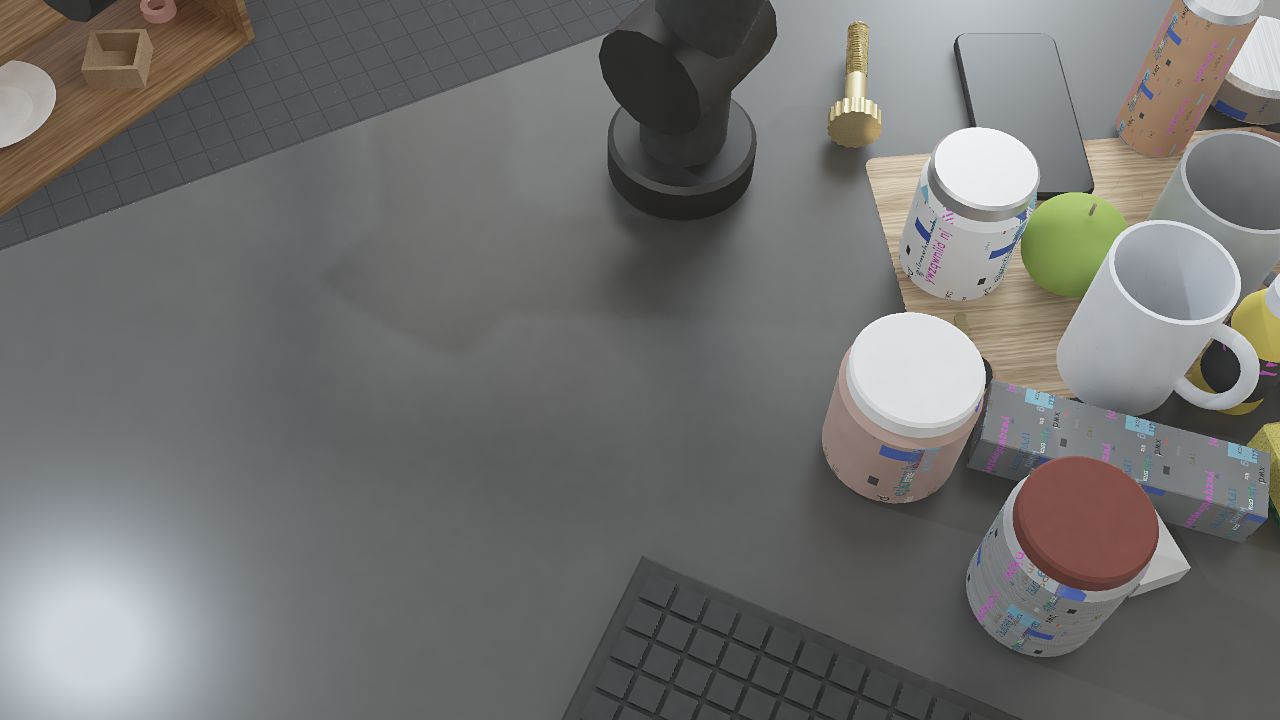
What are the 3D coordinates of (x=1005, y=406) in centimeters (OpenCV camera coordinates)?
(22.0, 2.8, 77.2)

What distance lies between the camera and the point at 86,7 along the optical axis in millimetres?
644

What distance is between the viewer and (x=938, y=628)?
2.411 feet

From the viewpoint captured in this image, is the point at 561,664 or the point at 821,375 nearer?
the point at 561,664

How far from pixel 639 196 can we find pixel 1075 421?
0.319 m

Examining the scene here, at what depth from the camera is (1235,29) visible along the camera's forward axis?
2.688 feet

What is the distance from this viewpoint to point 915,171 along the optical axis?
36.08 inches

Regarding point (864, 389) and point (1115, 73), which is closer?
point (864, 389)

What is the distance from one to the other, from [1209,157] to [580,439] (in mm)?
454

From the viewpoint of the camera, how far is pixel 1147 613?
742mm

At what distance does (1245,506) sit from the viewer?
2.426ft

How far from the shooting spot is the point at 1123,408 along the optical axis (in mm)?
804

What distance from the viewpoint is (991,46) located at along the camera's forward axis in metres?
0.973

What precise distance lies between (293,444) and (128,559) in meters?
0.114

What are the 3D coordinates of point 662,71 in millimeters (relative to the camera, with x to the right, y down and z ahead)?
(14, -175, 780)

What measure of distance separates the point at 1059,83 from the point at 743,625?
0.497 m

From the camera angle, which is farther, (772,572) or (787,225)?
(787,225)
